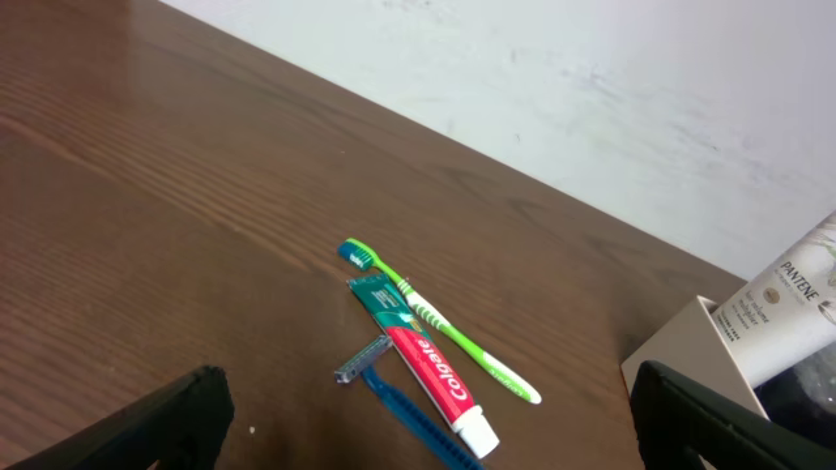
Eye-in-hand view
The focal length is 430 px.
[request] If a crop box centered on the white tube at pixel [776, 317] were slid until it was centered on the toothbrush at pixel [355, 250], would it slide left or right?
A: right
B: left
[reply] B
[request] Pulling the white tube at pixel [776, 317] toward the side edge of the photo it's farthest from: right or left?
A: right
B: left
[reply] B
